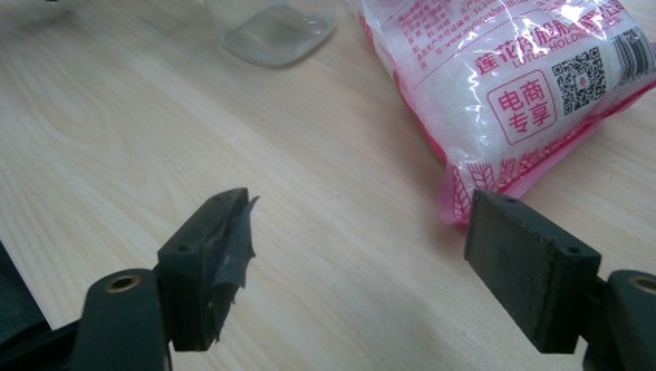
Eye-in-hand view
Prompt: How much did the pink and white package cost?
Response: I can't tell its price from the photo.

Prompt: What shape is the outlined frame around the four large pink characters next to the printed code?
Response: A square with rounded corners

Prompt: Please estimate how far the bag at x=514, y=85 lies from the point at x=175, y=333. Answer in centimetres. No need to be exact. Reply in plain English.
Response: I get 15 cm.

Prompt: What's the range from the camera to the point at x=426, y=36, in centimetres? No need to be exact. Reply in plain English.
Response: Roughly 16 cm from the viewpoint.

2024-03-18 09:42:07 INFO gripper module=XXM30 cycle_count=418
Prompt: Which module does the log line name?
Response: XXM30

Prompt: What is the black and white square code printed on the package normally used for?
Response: Scanning with a phone or reader

